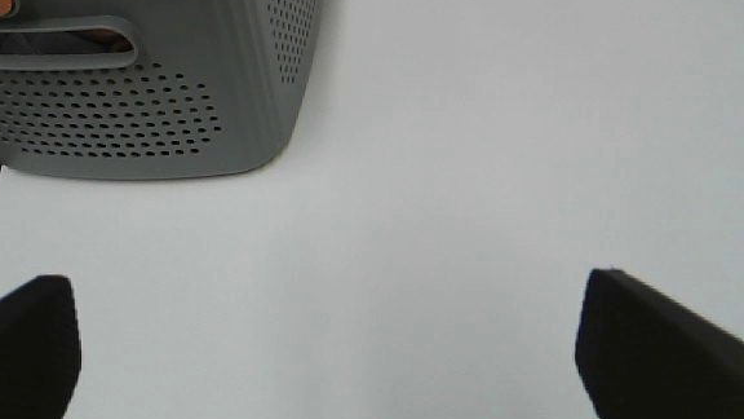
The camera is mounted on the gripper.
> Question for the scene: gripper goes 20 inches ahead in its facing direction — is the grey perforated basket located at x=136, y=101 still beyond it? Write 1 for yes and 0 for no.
0
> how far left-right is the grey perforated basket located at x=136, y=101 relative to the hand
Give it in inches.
Left by 4.5 inches
